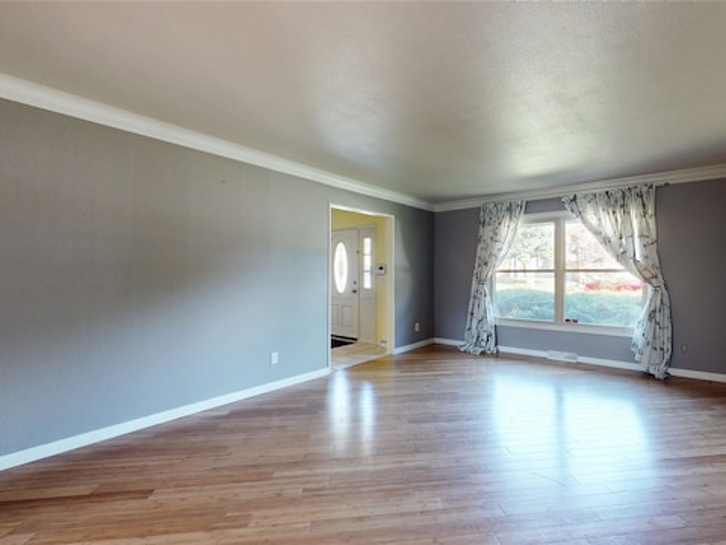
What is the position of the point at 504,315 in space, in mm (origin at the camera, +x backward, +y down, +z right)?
(-5810, 688, 2281)

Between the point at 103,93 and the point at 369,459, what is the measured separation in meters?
3.12

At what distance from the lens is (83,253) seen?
2985 mm

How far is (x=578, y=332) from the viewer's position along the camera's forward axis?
5013 millimetres

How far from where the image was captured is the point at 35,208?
2.79 meters

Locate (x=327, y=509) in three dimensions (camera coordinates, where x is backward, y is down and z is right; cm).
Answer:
(-209, 129, -18)

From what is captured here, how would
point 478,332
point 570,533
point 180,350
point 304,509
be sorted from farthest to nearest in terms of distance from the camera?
point 478,332 > point 180,350 > point 304,509 > point 570,533

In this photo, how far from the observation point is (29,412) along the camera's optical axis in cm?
277

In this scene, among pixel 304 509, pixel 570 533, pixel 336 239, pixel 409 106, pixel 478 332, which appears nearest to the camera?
pixel 570 533

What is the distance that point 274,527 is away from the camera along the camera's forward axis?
6.46 ft

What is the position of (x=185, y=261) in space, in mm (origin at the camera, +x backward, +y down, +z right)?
(-3526, -101, -1552)

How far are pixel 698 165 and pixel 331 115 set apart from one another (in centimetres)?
412

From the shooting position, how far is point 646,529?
5.79 feet

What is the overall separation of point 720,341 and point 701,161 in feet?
6.78

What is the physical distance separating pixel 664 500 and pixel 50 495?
139 inches

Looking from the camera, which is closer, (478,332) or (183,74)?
(183,74)

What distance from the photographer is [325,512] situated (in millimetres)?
2061

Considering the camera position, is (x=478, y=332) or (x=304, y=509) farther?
(x=478, y=332)

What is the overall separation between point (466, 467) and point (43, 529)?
2.33 m

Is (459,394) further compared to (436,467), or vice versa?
(459,394)

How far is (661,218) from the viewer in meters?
4.34

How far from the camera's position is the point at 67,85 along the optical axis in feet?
8.90

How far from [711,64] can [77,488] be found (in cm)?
450
